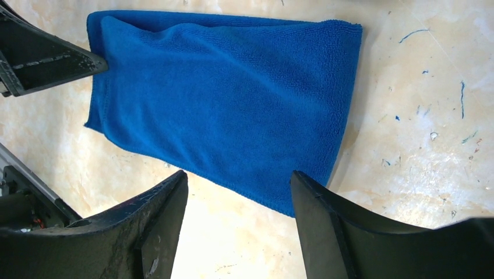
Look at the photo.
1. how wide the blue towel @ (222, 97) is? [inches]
6.2 in.
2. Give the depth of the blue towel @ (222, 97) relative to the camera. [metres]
0.234 m.
